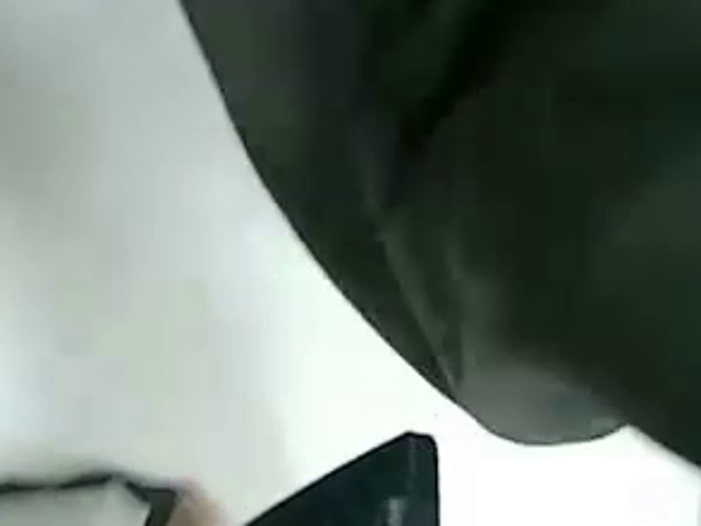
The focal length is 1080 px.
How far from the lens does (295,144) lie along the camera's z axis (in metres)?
0.183

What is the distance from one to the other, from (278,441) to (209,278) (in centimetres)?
3.7

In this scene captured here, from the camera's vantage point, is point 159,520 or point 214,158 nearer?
point 214,158

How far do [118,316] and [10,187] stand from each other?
3.0cm

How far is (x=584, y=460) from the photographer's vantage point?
0.207m

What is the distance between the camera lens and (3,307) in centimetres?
21.6

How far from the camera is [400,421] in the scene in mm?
211

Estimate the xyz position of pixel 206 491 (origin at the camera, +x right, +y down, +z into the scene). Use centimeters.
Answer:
(-2.9, 4.7, 22.7)

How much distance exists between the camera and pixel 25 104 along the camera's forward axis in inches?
7.69

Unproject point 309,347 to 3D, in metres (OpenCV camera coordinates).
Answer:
(-0.008, 0.016, 0.207)

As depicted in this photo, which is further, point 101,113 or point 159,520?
point 159,520

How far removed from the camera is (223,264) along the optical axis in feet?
0.663

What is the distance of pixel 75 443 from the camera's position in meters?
0.227

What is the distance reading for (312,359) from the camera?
208mm

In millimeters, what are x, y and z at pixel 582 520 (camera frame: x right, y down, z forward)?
(47, 52, 213)

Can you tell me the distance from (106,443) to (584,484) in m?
0.097

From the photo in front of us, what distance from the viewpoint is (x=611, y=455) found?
0.205m

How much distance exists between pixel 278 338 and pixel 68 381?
0.045m

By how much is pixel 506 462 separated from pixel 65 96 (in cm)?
10.5

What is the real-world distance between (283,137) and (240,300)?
0.119 ft
